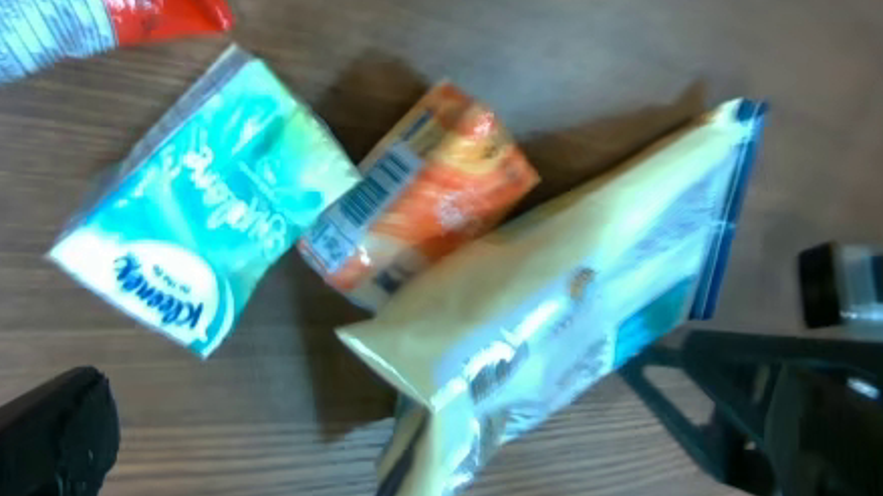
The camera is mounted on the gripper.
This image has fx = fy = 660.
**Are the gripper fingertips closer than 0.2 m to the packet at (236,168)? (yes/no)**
yes

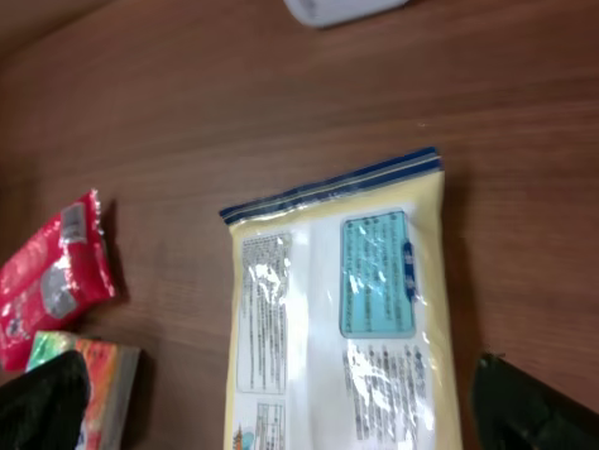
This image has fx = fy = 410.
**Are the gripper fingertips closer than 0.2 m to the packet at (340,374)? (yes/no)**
yes

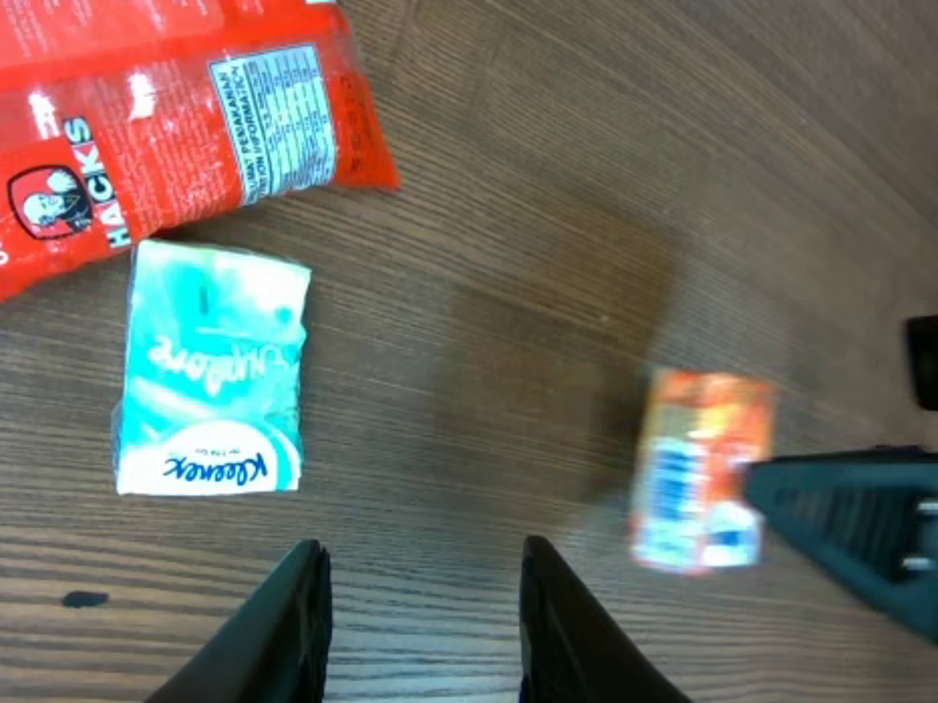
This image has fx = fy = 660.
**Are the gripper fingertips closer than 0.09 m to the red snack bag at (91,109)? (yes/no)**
no

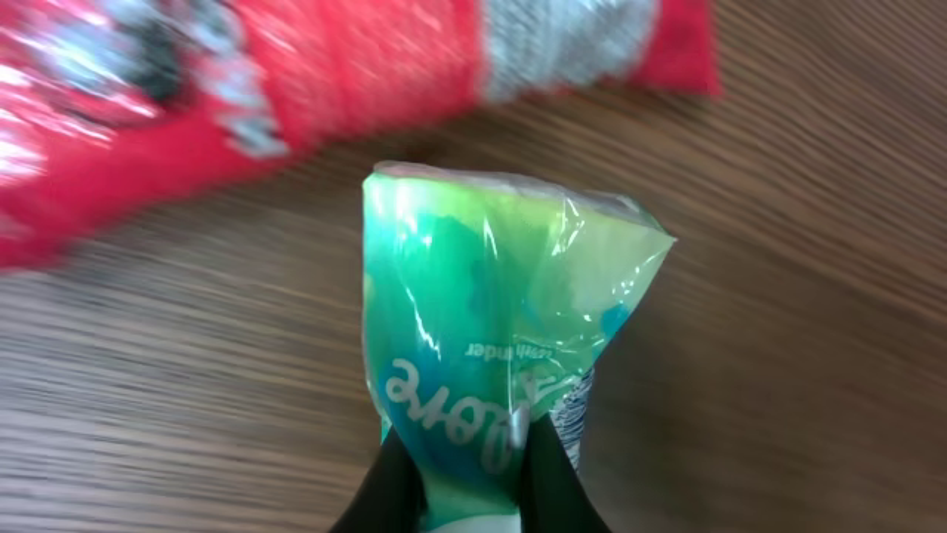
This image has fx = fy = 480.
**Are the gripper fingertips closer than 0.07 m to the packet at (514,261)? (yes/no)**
yes

